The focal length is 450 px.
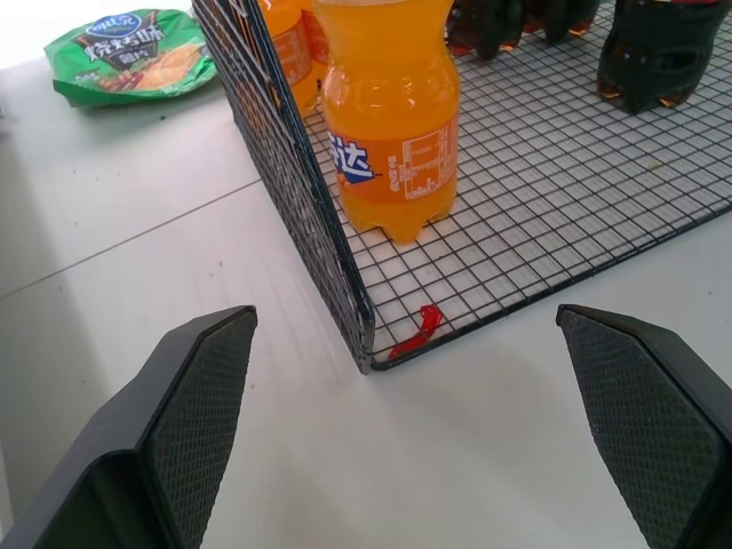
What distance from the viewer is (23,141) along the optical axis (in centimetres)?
34.8

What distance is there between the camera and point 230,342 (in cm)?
9.0

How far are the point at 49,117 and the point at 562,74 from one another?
1.335 ft

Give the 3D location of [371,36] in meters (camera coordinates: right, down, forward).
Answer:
(0.002, -0.087, 0.162)

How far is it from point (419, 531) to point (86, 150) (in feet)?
1.105

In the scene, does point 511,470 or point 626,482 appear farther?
point 511,470

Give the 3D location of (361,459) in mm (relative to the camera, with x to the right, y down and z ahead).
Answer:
(-1, 67, 166)

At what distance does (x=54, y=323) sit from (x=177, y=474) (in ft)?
0.700

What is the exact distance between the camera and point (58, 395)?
204mm

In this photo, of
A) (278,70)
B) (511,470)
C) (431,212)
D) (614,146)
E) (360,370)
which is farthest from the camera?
(614,146)

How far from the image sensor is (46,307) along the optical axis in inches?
9.40

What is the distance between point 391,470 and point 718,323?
14.7cm

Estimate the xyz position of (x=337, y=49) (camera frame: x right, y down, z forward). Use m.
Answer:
(-0.010, -0.088, 0.173)

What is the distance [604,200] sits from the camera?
0.784ft

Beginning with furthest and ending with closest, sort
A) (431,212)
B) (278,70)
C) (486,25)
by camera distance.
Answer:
1. (486,25)
2. (431,212)
3. (278,70)

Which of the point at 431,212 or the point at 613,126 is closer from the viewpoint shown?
the point at 431,212

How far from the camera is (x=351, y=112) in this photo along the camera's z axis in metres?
0.185

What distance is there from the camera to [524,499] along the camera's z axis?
0.148 meters

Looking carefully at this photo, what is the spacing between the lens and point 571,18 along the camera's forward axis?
0.339 meters

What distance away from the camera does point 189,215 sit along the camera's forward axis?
0.885ft

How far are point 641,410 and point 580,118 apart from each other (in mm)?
268

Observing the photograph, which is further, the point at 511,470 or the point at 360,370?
the point at 360,370

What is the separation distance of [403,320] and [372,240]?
5.5 cm
